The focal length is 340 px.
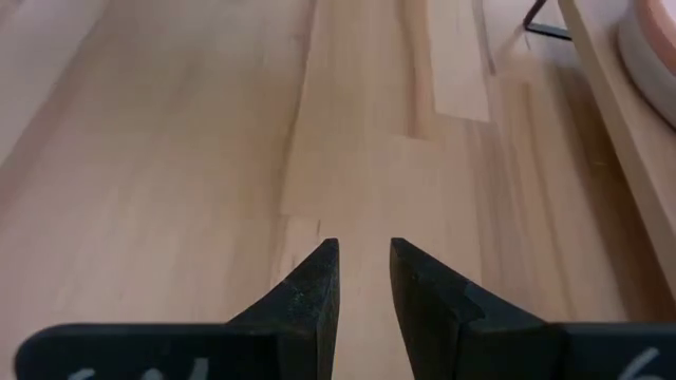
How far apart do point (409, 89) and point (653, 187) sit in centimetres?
14.6

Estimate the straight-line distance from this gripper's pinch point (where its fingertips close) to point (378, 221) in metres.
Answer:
0.079

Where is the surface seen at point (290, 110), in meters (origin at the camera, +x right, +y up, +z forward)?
(-0.028, 0.051, 0.212)

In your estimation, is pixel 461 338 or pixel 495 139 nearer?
pixel 461 338

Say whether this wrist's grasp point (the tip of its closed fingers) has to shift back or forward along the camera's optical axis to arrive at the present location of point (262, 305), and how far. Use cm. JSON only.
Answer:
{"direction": "back", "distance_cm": 4.5}

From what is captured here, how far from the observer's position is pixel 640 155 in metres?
0.181

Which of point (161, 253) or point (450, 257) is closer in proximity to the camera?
point (161, 253)

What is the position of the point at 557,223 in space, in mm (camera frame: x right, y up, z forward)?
(134, -19, 206)

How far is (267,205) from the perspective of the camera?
0.180 m

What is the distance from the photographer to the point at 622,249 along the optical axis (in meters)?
0.205

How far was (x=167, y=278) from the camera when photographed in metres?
0.155

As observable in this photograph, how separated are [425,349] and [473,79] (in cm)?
23.0

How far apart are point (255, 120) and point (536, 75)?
0.223m

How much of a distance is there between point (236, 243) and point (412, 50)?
0.193 meters

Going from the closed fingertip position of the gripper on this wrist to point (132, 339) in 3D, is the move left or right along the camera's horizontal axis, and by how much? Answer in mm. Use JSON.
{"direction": "left", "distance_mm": 32}

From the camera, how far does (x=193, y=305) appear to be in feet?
0.498

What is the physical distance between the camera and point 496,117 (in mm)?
240

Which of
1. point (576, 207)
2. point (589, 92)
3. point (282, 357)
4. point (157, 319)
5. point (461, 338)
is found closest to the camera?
point (282, 357)

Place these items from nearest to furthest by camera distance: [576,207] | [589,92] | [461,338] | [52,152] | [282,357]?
[282,357]
[461,338]
[52,152]
[576,207]
[589,92]

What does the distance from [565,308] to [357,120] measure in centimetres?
15.7

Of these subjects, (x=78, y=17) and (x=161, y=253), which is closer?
(x=161, y=253)

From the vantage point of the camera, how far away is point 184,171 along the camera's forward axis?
0.181 metres

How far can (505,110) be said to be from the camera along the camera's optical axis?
0.245 meters

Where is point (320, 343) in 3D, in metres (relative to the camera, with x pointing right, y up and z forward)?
(-0.003, -0.029, 0.065)

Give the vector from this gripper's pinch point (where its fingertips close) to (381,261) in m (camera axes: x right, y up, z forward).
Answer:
(0.013, -0.017, 0.068)

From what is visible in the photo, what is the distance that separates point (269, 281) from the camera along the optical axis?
0.533 feet

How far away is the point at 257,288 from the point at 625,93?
0.239 metres
